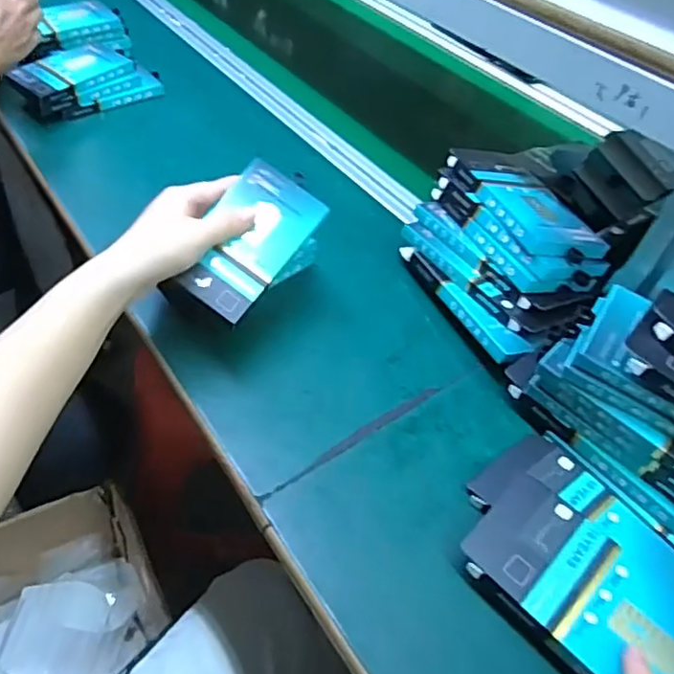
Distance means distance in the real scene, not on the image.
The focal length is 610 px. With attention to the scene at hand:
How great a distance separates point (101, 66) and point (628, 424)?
0.650 metres

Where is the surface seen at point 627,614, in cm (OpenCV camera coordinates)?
(16.0, 15.4, 38.3)

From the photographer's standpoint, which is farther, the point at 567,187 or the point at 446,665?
the point at 567,187

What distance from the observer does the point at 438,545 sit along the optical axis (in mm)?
424

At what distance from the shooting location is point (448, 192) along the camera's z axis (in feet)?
1.857

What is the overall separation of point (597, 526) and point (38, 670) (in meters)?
0.754

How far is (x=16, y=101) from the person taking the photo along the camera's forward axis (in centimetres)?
66.0

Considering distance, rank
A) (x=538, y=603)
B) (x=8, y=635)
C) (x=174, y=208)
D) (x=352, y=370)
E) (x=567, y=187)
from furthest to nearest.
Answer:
1. (x=8, y=635)
2. (x=567, y=187)
3. (x=352, y=370)
4. (x=174, y=208)
5. (x=538, y=603)

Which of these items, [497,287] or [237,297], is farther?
[497,287]

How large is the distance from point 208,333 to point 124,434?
349 millimetres

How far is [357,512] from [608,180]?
397mm

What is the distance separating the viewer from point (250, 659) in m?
0.571

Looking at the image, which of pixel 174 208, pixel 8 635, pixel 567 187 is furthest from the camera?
pixel 8 635

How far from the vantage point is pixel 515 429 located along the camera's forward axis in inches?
19.18

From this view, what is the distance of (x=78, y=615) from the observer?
2.787ft

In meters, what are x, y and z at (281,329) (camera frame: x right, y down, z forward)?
(-0.050, -0.008, 0.523)

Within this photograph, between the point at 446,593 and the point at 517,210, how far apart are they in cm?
30.1

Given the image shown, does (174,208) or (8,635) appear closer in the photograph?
(174,208)

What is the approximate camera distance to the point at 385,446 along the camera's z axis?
0.458 meters

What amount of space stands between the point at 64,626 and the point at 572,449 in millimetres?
726

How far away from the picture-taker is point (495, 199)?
533 mm

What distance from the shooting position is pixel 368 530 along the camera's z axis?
1.396 ft

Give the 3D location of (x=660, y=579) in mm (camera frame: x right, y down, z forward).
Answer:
(191, 144, 411)
